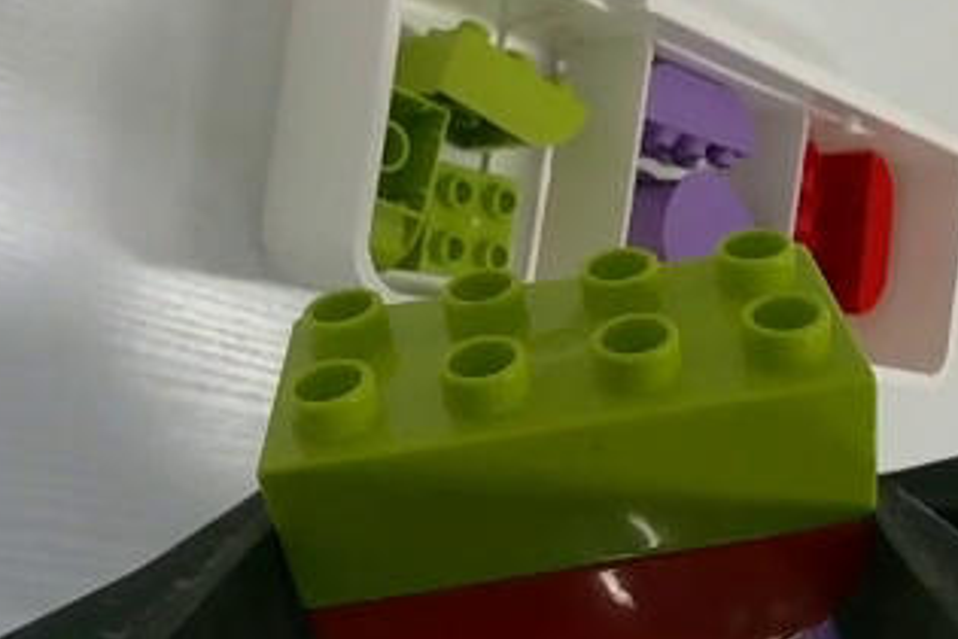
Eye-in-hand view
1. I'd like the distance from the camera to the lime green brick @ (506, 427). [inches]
about 4.8 in
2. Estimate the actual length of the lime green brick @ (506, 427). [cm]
about 6.3 cm
